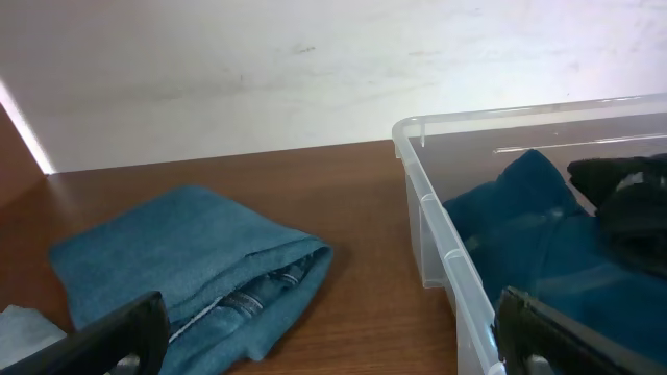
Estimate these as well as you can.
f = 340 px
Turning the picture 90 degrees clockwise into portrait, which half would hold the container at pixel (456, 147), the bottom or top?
Bottom.

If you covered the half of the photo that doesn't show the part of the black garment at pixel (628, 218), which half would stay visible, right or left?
Right.

